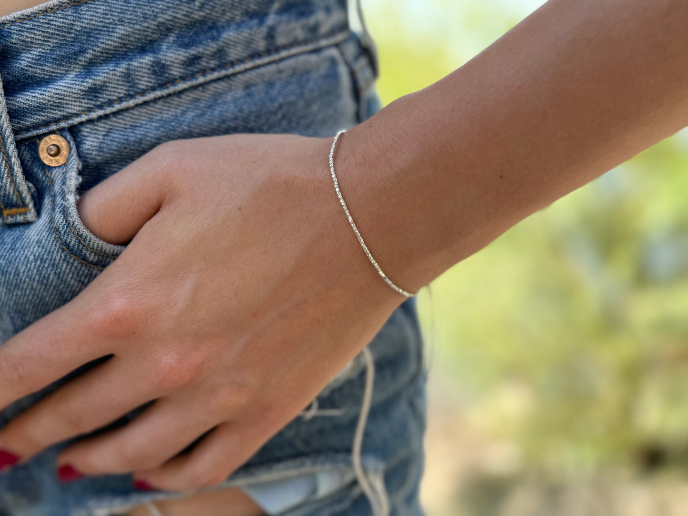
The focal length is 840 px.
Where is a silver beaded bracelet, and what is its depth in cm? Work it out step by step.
Location: (352, 220)
Endpoints: (332, 140), (403, 294)
Span in pixels = √((403 − 332)² + (294 − 140)²) = 170 px
Physical span ≈ 5.4 cm
Distance = focal length × physical span / span in pixels = 840 × 5.4 / 170 = 26.7 cm
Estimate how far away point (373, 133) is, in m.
0.259
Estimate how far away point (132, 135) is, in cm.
27.6
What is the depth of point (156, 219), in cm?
25.9
